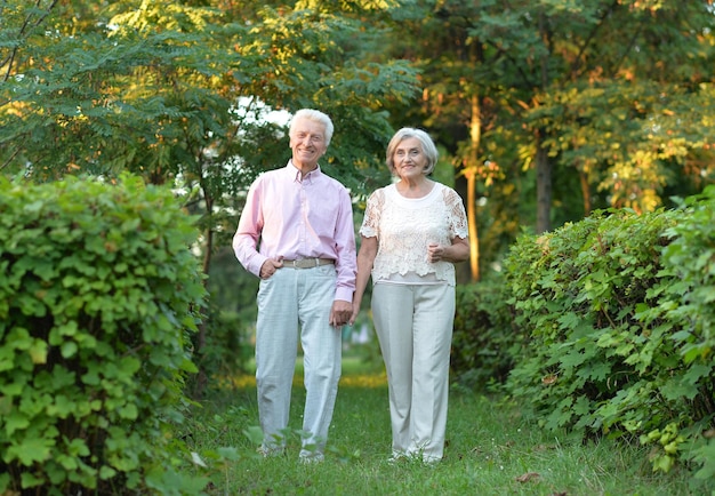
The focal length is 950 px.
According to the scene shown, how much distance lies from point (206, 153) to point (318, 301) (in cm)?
433

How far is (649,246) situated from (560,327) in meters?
1.34

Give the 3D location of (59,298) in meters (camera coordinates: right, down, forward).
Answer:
(-1.09, 0.19, 3.48)

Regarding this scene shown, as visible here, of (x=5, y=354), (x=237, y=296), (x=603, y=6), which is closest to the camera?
(x=5, y=354)

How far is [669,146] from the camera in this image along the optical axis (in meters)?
13.1

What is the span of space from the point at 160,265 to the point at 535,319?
3.52 meters

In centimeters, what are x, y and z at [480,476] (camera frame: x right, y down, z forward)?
(65, 120, 502)

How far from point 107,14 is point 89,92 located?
2.66m

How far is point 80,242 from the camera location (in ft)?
11.3

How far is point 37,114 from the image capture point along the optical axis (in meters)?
6.98

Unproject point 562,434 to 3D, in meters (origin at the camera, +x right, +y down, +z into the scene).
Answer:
(1.33, 1.21, 6.18)

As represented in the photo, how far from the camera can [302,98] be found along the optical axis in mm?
9180

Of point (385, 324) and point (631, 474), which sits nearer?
point (631, 474)

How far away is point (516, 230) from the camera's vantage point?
18.6m

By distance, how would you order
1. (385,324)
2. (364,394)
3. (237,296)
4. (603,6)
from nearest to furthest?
1. (385,324)
2. (364,394)
3. (603,6)
4. (237,296)

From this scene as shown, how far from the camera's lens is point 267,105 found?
944 cm

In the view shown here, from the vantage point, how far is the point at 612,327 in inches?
211

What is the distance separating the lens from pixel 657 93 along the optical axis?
14.2 metres

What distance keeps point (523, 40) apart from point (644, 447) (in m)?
9.62

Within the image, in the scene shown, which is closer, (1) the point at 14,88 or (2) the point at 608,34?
(1) the point at 14,88

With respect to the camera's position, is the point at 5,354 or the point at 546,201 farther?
the point at 546,201

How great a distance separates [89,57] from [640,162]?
8.97 metres

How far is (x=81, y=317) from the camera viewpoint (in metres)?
3.55
